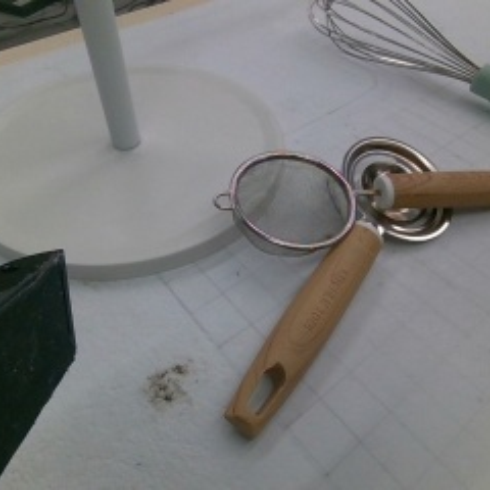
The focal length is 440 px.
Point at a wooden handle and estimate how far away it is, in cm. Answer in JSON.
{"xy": [307, 323], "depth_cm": 19.7}
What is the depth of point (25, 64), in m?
0.388
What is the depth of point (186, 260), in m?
0.239
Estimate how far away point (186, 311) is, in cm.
22.2
